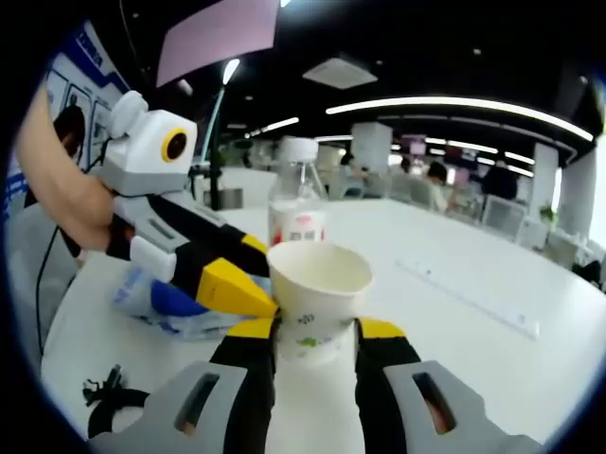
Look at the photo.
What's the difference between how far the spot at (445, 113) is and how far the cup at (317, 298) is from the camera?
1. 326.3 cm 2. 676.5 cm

1.

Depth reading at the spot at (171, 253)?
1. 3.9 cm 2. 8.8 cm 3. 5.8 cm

2.

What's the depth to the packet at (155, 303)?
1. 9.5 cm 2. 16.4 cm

2.

